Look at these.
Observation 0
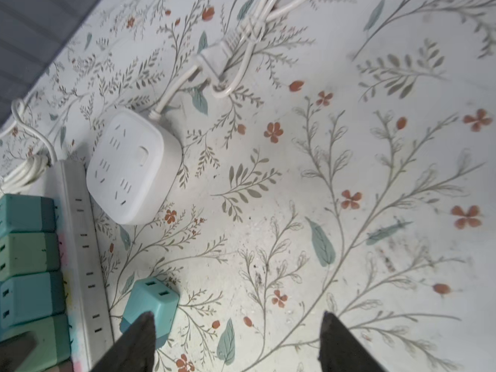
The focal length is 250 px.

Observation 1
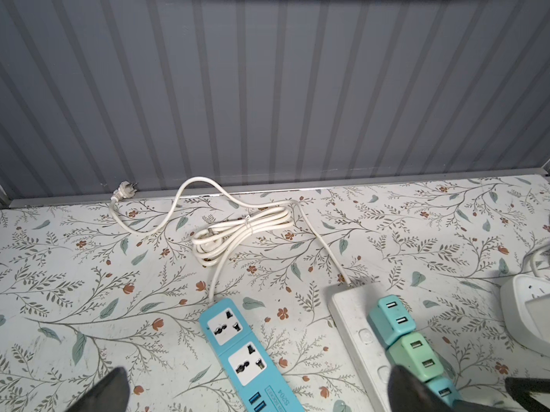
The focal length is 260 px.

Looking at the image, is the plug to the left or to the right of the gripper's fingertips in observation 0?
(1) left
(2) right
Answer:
1
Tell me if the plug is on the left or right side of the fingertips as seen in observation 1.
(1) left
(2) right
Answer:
2
